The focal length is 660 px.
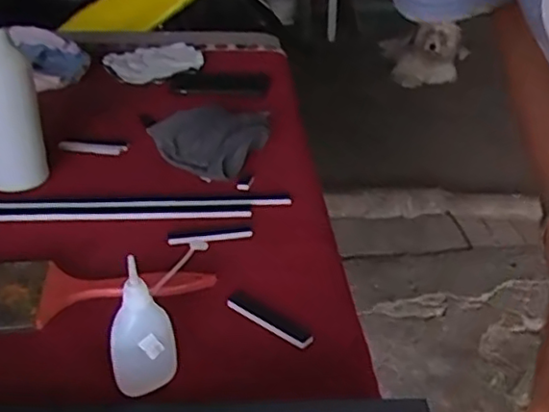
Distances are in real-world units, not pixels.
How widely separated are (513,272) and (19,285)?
5.620 ft

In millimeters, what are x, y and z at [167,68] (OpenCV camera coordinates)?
(-178, -228, 1094)

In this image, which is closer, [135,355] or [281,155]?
[135,355]

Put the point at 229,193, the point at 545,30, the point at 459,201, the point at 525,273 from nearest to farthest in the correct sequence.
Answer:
the point at 545,30 → the point at 229,193 → the point at 525,273 → the point at 459,201

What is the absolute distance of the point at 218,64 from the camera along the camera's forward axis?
1.133 meters

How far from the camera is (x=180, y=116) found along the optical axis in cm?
85.2

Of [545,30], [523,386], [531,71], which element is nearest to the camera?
[545,30]

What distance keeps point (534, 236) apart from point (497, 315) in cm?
55.0

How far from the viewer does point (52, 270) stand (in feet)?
1.920

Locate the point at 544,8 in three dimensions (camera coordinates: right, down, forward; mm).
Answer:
(115, -84, 280)

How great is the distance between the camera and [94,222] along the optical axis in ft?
2.236

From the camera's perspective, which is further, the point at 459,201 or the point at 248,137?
the point at 459,201

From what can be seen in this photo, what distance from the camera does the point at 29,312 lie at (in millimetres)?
534

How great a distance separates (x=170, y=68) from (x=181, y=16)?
1007mm

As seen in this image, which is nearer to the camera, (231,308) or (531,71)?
(531,71)

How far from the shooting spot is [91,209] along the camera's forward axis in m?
0.700

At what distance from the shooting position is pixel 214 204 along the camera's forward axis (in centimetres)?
71.9

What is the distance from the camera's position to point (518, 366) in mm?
1580

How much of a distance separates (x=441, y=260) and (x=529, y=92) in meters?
1.643

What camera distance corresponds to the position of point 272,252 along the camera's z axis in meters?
0.640

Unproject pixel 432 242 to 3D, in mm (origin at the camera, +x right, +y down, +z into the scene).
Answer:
(493, 113, 2049)

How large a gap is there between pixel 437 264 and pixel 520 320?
12.27 inches

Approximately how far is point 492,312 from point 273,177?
1.223 metres
